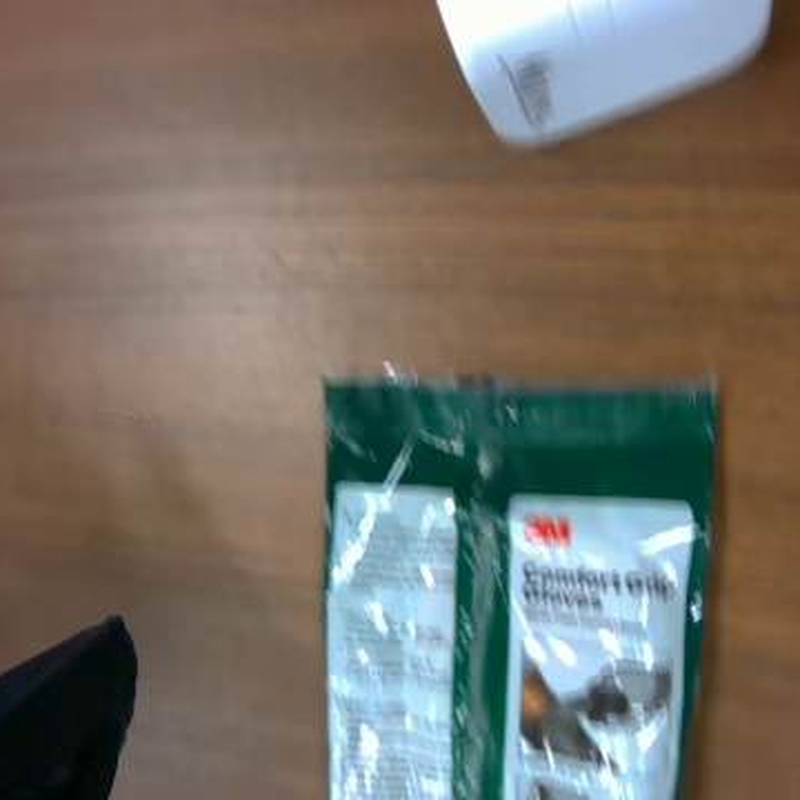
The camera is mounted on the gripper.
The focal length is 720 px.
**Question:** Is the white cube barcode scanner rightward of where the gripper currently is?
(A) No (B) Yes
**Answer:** B

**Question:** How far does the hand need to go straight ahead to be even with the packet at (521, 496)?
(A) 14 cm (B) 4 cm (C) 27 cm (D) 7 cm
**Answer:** A

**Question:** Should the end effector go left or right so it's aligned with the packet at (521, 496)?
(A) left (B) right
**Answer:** B

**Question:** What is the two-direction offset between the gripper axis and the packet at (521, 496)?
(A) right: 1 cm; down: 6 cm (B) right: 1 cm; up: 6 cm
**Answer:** A

